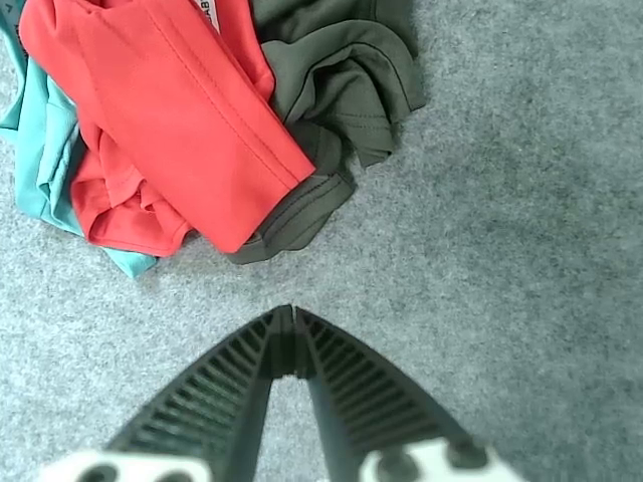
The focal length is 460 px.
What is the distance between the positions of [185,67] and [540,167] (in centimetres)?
17.8

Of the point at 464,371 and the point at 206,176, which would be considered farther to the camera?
the point at 464,371

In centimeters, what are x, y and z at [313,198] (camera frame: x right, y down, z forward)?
(0.1, -1.9, 21.7)

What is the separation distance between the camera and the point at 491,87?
229 millimetres

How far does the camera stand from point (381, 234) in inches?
9.48

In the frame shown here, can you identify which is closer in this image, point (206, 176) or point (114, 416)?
point (206, 176)

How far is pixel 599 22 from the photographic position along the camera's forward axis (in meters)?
0.223

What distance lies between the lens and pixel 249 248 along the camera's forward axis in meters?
0.215

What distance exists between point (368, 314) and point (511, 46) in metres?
0.154

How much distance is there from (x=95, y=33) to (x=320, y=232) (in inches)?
5.25

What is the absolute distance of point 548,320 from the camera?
246mm

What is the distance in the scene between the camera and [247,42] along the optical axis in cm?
18.2

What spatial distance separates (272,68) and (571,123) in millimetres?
153

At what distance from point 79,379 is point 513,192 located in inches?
10.08

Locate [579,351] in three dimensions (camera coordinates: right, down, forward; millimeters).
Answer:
(144, 62, 248)

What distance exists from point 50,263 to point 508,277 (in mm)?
246

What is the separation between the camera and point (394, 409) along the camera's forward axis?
0.295 feet

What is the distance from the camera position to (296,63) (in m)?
0.186

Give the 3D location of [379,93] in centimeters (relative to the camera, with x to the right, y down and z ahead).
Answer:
(3.1, -6.7, 21.3)

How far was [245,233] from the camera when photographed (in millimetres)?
195
